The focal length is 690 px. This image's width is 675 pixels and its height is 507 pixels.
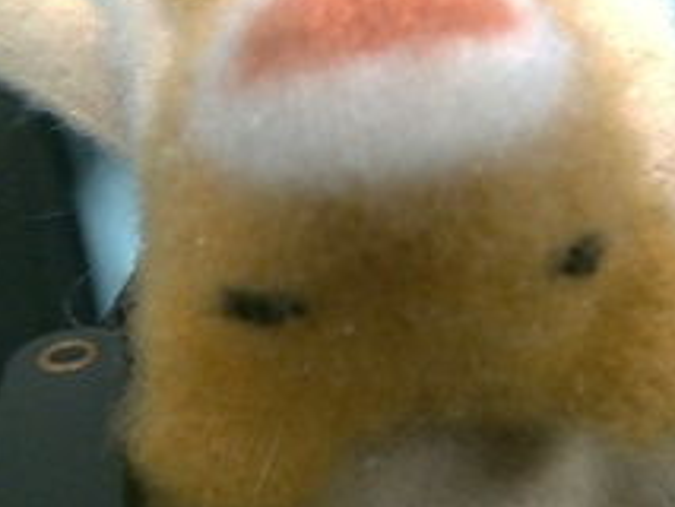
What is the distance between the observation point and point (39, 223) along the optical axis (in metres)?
0.12

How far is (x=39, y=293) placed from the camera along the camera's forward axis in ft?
0.38

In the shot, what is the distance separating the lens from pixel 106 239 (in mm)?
123

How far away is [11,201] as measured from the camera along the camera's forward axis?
0.373 ft

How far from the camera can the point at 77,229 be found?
120 millimetres
